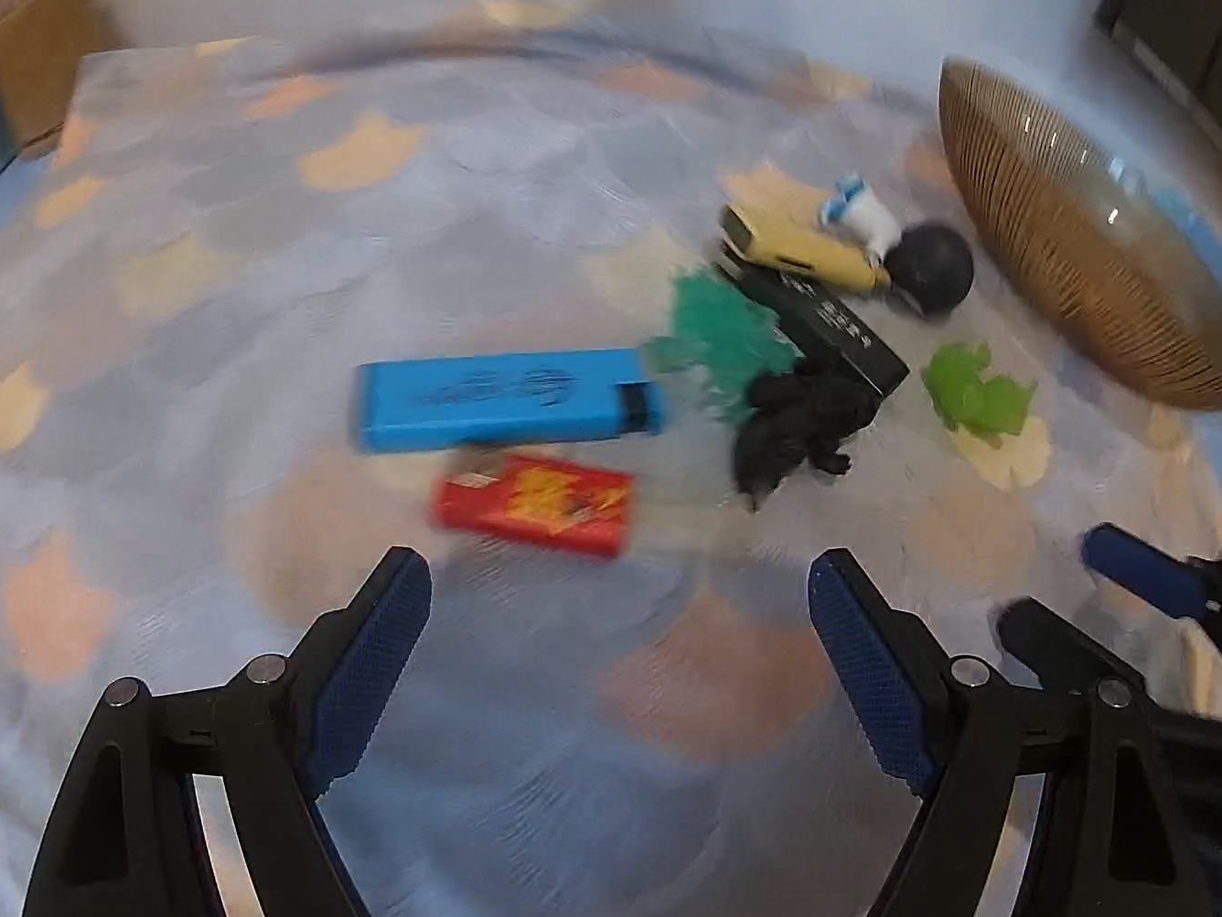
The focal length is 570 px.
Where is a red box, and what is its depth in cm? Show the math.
Position in the image: (534, 504)
Endpoints: (438, 482), (630, 517)
Size in pixels = sqrt((630 - 438)**2 + (517 - 482)**2) = 195 px
Actual size ~ 4.6 cm
Distance = focal length * actual size / size in pixels = 570 * 4.6 / 195 = 13.4 cm
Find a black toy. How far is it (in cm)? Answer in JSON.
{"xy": [795, 425], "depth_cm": 14.7}
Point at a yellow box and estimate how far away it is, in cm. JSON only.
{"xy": [799, 251], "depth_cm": 17.5}
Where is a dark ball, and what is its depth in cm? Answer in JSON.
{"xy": [929, 269], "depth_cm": 18.8}
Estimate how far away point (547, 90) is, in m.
0.229
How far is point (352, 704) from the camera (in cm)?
7.2
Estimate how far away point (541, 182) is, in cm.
20.3
